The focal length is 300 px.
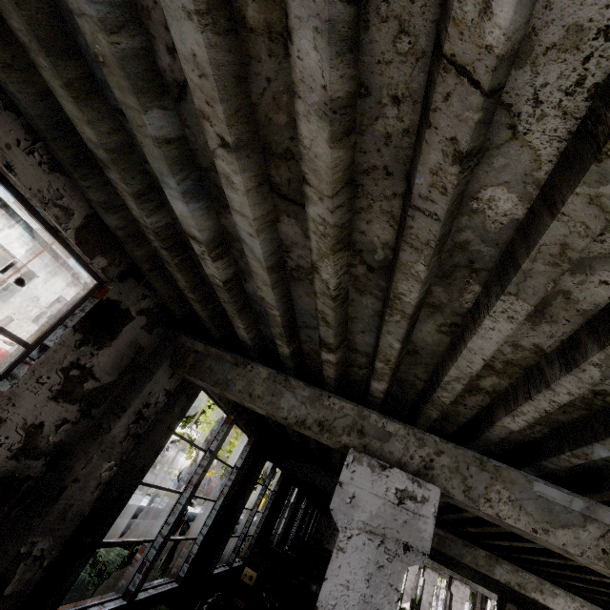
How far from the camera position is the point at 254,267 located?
2.27 m

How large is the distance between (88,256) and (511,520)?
431cm

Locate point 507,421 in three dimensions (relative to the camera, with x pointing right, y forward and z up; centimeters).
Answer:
(161, 242, -93)

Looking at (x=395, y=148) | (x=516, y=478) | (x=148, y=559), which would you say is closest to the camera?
(x=395, y=148)

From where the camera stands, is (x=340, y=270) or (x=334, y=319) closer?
(x=340, y=270)

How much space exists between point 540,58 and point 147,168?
2.25 metres

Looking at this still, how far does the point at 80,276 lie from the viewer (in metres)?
24.0

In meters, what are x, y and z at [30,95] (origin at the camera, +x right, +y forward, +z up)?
(-1.75, 1.95, 1.34)

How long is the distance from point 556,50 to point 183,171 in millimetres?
1811

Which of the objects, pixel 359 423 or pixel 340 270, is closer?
pixel 340 270

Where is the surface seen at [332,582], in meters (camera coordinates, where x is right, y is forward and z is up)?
(0.21, 2.35, -2.14)

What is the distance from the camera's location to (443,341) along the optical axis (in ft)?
7.40

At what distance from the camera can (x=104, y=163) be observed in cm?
208

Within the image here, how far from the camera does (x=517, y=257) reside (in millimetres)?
1384

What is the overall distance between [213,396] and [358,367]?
3.36 m

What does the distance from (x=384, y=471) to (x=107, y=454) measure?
9.48ft

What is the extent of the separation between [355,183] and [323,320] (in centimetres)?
116

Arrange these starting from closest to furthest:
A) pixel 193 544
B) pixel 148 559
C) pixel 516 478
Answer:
pixel 516 478, pixel 148 559, pixel 193 544

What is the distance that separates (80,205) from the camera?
99.7 inches

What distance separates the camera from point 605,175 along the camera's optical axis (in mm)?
976

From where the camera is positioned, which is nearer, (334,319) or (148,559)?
(334,319)

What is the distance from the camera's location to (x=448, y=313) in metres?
2.00

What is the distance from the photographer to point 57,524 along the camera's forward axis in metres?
2.96
